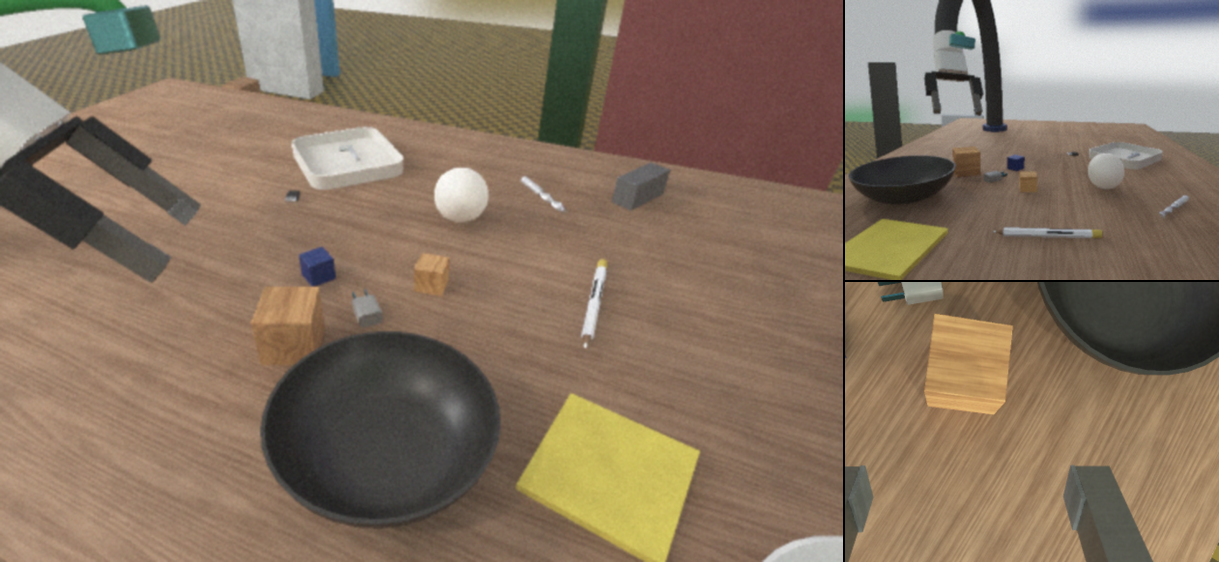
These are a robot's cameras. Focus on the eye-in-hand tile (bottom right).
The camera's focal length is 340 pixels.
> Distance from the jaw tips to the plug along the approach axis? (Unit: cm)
16.8
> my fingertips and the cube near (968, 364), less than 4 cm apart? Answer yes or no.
No.
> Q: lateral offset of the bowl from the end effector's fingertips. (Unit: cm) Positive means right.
14.2
